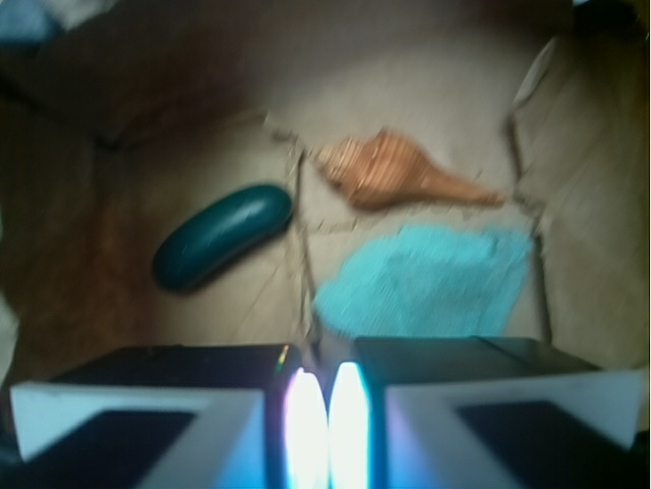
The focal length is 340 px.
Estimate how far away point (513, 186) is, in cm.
14.6
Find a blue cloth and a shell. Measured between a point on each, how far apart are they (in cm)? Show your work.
Blue cloth: at (423, 282), depth ≈ 15.3 cm
Shell: at (382, 170), depth ≈ 13.1 cm
Offset in the image plane ≈ 5.2 cm
Depth offset = 15.3 - 13.1 = 2.2 cm
Distance = √(offset in the image plane² + depth offset²) = √(5.2² + 2.2²) = 5.6 cm
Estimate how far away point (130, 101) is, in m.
0.15
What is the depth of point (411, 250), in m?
0.15
